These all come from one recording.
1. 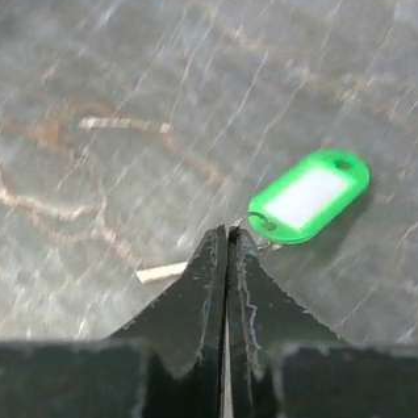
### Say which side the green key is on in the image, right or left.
right

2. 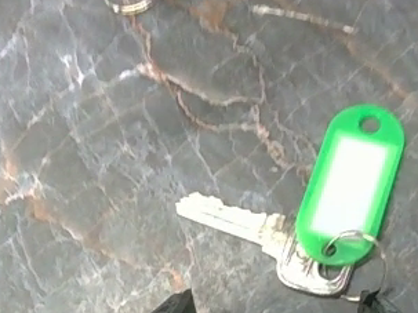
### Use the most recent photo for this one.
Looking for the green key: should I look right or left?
right

